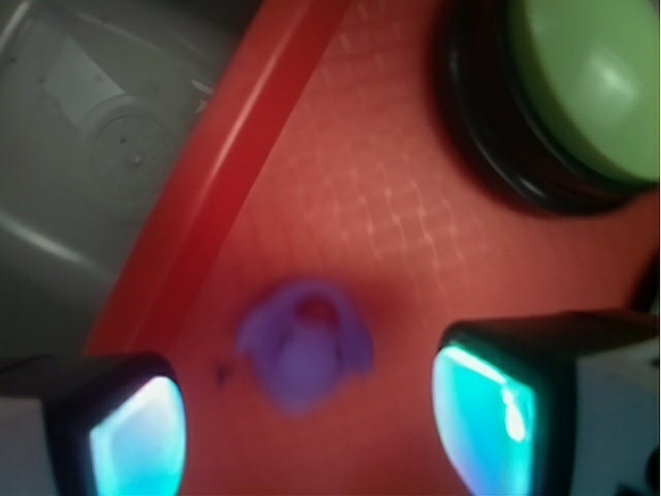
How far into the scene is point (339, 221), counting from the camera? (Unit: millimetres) ~104 mm
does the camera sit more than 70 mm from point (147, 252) yes
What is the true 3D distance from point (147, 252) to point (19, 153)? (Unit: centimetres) ~6.5 cm
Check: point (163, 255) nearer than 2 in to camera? no
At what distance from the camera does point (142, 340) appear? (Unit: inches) ~3.6 in
